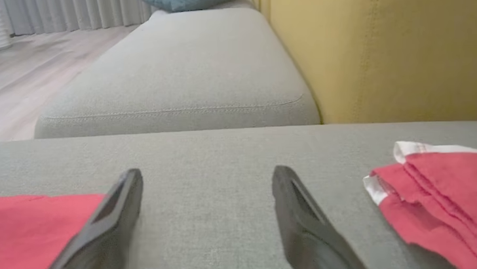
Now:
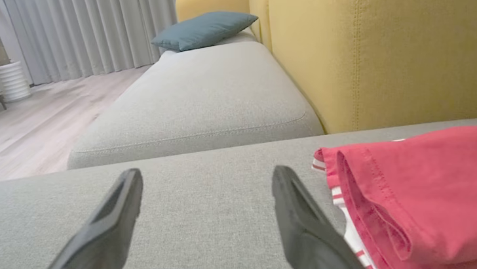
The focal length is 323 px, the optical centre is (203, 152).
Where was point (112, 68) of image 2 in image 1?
[99, 24]
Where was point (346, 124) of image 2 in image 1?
[346, 113]
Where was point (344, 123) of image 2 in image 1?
[344, 111]
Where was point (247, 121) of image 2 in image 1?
[238, 99]
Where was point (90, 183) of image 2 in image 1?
[49, 161]
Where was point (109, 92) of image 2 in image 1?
[94, 49]
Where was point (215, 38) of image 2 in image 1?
[211, 1]
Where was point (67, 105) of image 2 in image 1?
[49, 61]
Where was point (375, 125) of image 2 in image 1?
[377, 117]
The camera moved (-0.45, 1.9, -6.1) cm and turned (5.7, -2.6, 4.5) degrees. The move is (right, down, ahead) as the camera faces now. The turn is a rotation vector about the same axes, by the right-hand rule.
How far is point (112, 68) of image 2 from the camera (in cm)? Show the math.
Same point in image 1: (99, 24)
Lens distortion: small
With the camera's turn undone = (99, 24) rotated by (-5.7, 2.6, -4.5) degrees = (110, 69)
Shift in x = 110 - 112 = -2 px, too small to triangulate
Estimated depth: about 388.5 cm
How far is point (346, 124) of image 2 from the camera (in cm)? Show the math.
Same point in image 1: (346, 113)
Lens distortion: small
With the camera's turn undone = (346, 113) rotated by (-5.7, 2.6, -4.5) degrees = (360, 133)
Shift in x = 360 - 346 = 14 px
Pixels from centre = 360 - 203 = 157 px
Depth = (focal length * move right - pixels from centre * move ahead) / shift = (323 * (-0.45) - 157 * (-6.1)) / 14 = (-145.35 - (-957.7)) / 14 = 812.35 / 14 = 58.0 cm
